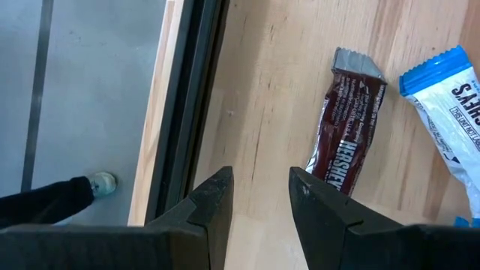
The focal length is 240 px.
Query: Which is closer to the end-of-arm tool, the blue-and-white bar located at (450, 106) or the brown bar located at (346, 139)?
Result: brown bar
